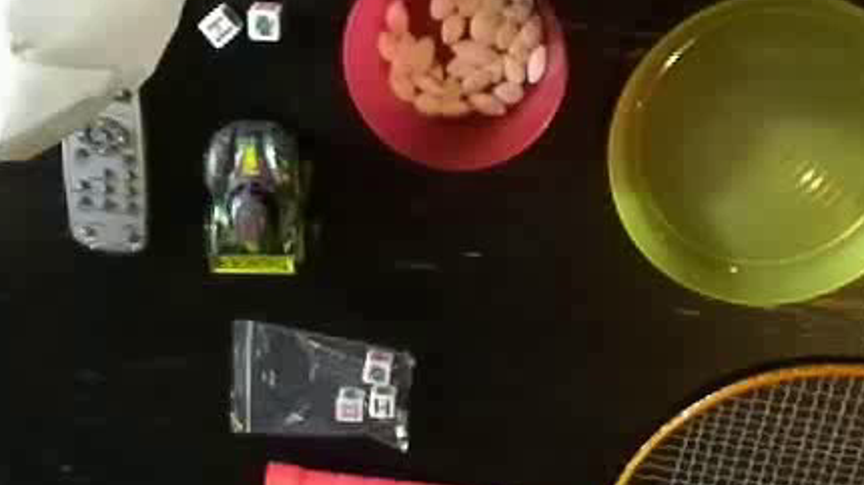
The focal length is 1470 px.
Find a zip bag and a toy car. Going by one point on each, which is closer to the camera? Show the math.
Zip bag: at (313, 385), depth ≈ 94.8 cm
Toy car: at (253, 201), depth ≈ 84.9 cm
Depths: 84.9 < 94.8
Closer: toy car
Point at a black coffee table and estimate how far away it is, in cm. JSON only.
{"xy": [492, 295], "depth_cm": 91.0}
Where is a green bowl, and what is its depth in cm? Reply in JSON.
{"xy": [770, 149], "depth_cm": 84.9}
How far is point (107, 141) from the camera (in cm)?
85.2
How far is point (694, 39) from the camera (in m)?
0.817
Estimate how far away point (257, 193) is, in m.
0.849
